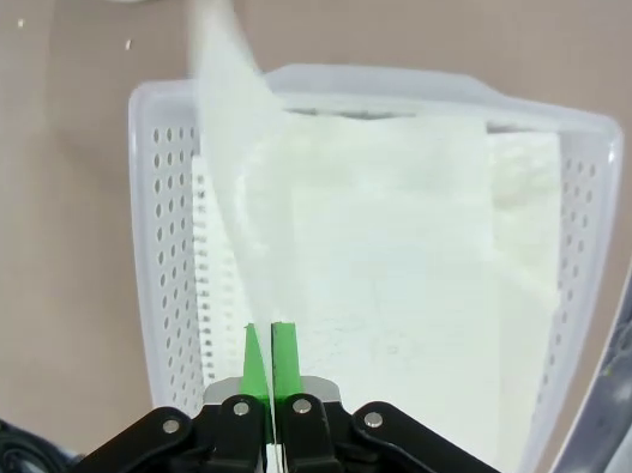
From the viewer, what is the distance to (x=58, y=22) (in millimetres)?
239

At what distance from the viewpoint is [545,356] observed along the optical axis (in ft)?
0.66

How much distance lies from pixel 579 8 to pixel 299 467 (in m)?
0.27

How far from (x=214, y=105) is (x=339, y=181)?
0.238ft

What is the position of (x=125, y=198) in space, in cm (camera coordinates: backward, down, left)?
(-26.4, -2.6, 12.3)

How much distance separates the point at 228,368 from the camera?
0.846 ft

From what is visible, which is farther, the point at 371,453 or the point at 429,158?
the point at 429,158

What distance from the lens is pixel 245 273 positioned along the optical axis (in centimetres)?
23.5

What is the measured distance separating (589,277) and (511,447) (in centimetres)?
11.6

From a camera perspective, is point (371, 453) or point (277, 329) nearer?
point (371, 453)

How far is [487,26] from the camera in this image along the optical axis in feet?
0.69

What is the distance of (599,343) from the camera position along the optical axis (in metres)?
0.25

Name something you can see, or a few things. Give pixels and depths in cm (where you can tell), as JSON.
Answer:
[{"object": "thin white paper sheet", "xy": [233, 158]}, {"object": "white lattice-walled plastic basket", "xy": [161, 255], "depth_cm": 20.6}]

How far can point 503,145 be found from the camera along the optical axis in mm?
196

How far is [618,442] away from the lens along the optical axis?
117.6 cm

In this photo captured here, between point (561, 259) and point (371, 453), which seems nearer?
point (371, 453)

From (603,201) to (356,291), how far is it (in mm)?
134

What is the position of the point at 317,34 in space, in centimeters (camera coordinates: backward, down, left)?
(-22.5, -11.3, -0.1)
